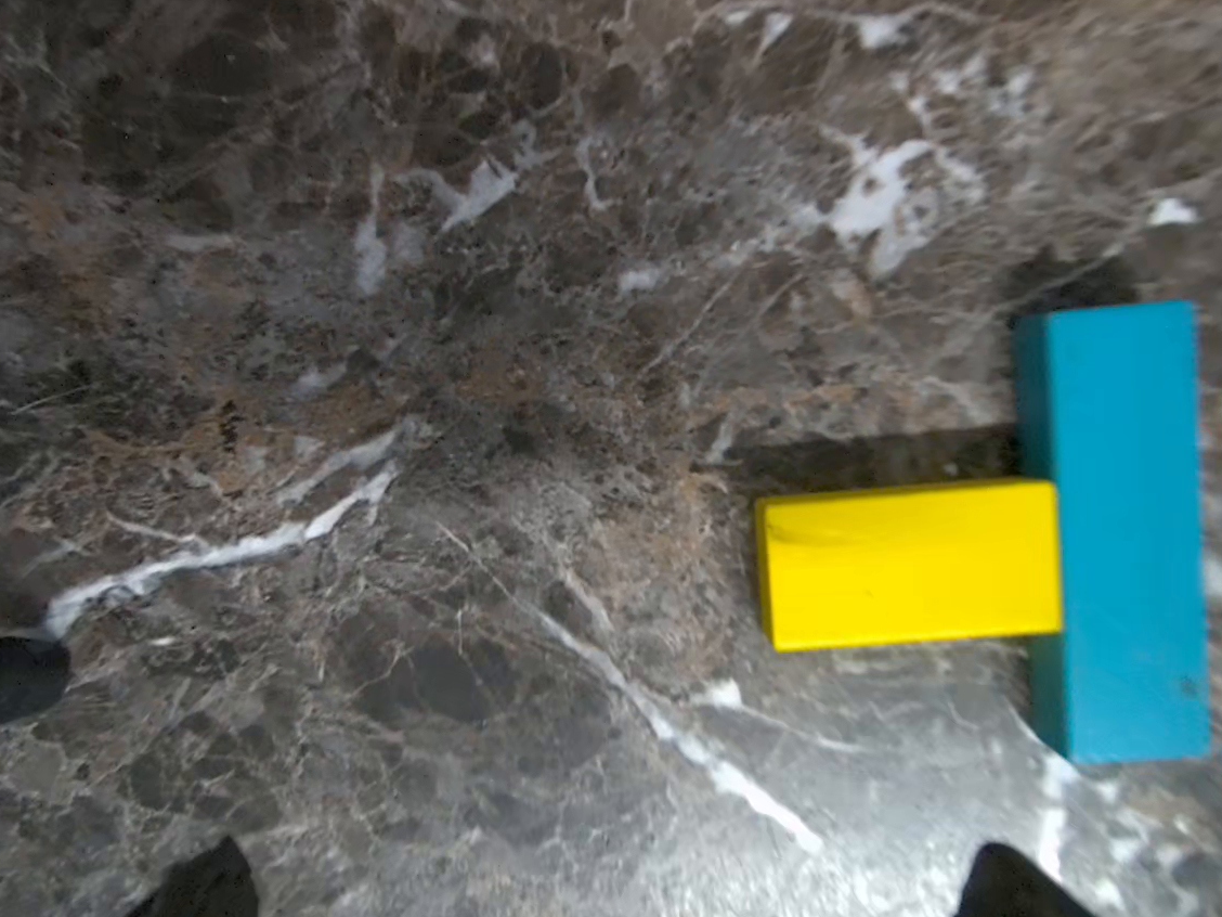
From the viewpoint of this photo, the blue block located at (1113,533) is 151 millimeters away.
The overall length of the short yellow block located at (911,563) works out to 63 millimeters.
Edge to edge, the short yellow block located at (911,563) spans 31 millimeters.
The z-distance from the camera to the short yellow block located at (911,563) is 154 millimeters.
